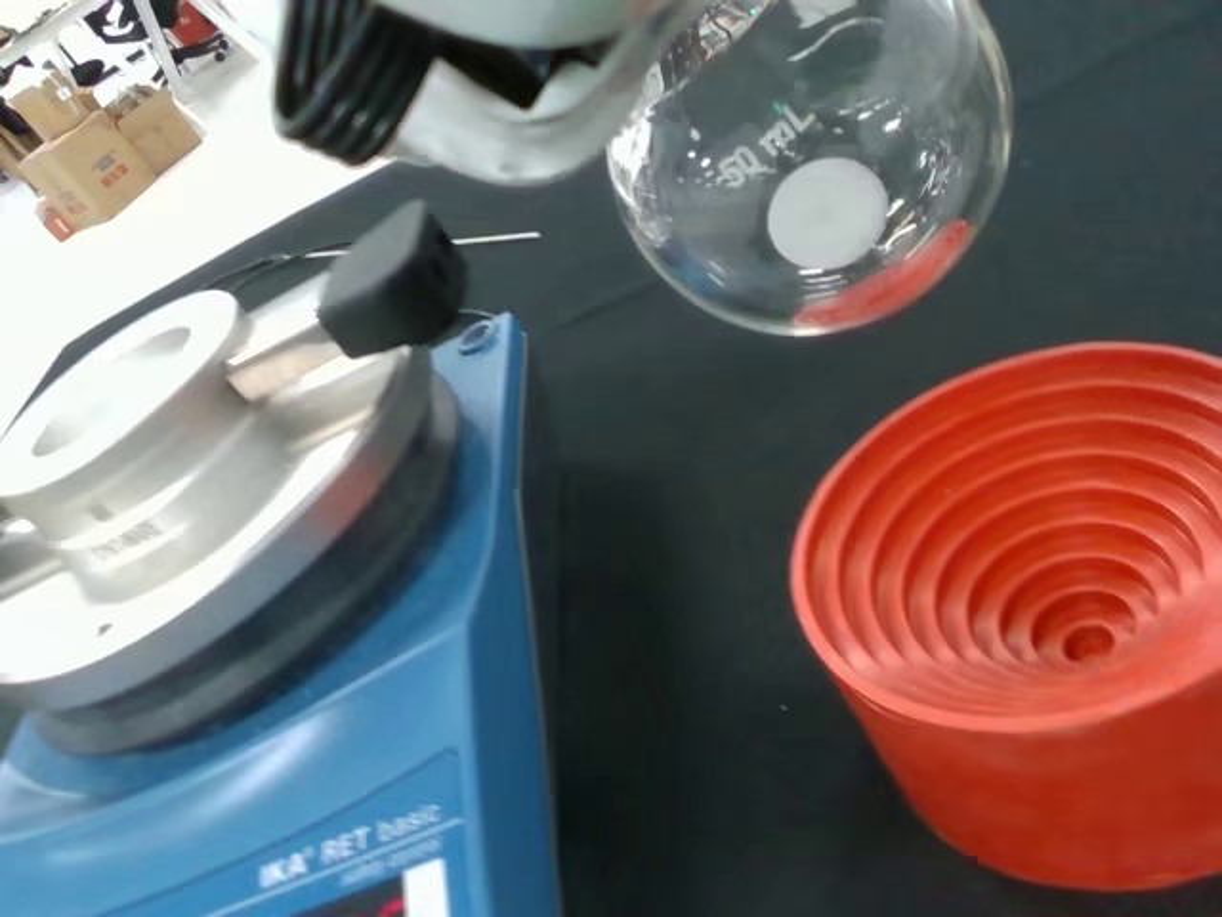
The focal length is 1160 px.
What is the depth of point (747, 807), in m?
0.260
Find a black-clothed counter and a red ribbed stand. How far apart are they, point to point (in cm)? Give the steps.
Black-clothed counter: at (648, 574), depth ≈ 33.8 cm
Red ribbed stand: at (1041, 614), depth ≈ 24.9 cm
Gap across the image ≈ 8.1 cm
Depth gap = 33.8 - 24.9 = 8.9 cm
Straight-line distance = √(gap across the image² + depth gap²) = √(8.1² + 8.9²) = 12.0 cm
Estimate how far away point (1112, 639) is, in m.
0.241
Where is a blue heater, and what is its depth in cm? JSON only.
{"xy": [268, 648], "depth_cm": 27.1}
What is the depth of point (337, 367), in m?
0.289
